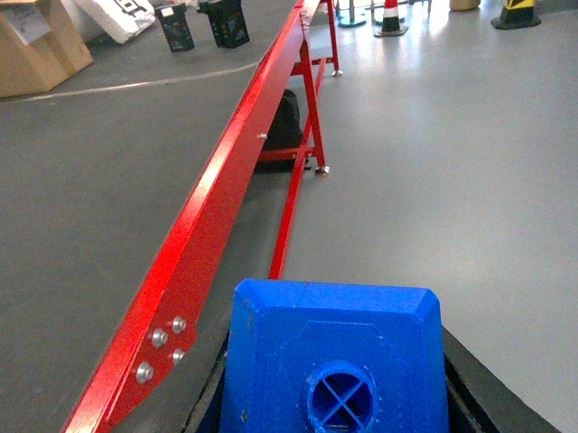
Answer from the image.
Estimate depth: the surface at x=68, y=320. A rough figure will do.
0.42 meters
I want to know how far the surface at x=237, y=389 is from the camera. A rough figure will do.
0.07 meters
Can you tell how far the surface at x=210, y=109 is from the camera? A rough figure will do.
0.80 meters
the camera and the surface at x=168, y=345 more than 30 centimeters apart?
Yes
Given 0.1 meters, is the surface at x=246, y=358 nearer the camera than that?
Yes
